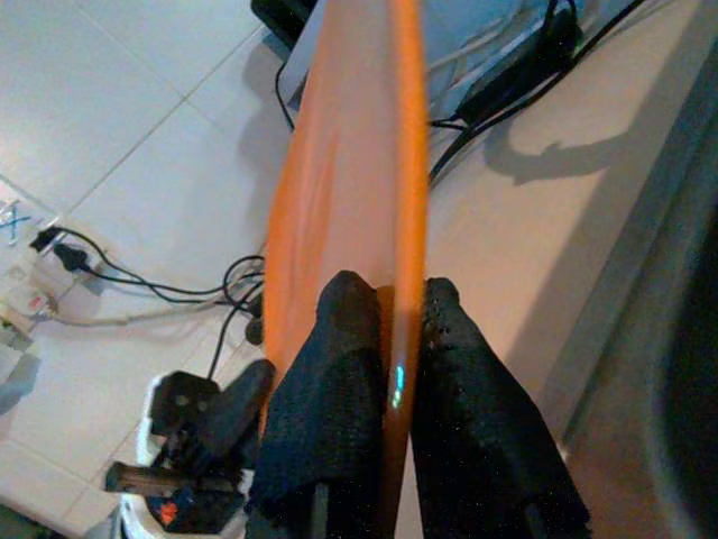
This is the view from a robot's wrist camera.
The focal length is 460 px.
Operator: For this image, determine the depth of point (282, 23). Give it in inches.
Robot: roughly 28.2 in
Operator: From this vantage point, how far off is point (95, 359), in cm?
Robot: roughly 68.1 cm
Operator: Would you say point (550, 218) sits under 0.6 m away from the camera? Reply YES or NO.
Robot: YES
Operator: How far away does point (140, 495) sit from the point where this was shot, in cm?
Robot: roughly 25.6 cm
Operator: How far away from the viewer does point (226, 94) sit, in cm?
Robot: roughly 78.0 cm
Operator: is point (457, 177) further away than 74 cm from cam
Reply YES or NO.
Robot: NO
